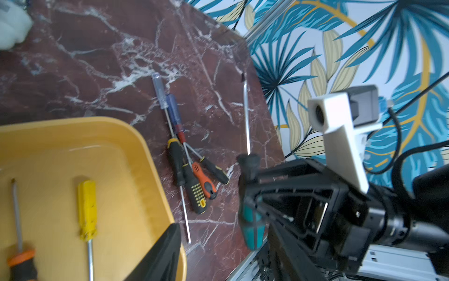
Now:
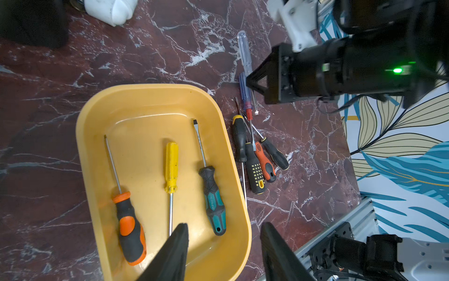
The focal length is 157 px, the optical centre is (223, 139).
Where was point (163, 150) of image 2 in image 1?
[75, 192]
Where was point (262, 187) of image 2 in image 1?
[203, 206]
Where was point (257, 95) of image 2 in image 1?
[195, 116]
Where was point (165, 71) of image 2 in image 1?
[79, 99]
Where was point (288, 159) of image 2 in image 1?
[229, 173]
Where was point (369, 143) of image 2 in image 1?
[297, 146]
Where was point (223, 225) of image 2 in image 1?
hidden
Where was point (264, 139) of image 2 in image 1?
[202, 159]
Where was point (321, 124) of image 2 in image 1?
[258, 135]
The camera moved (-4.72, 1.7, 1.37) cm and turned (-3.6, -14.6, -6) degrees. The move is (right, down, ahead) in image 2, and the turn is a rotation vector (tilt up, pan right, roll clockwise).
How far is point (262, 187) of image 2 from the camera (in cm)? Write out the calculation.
Match in image 1: (203, 206)
Lens distortion: small, but non-square pixels can throw off triangulation
Depth ≈ 29.8 cm
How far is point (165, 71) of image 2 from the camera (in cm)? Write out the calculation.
Match in image 1: (79, 99)
Lens distortion: small
Without the rotation = (79, 99) rotated by (3.6, 14.6, 6) degrees = (142, 85)
Disparity in x = 142 - 165 = -23 px
Pixels from centre = 142 - 223 = -81 px
Depth = (focal length * move right - pixels from centre * move ahead) / disparity = (157 * (-4.72) - (-81) * 1.37) / (-23) = (-741.04 - (-110.97)) / (-23) = -630.07 / (-23) = 27.4 cm
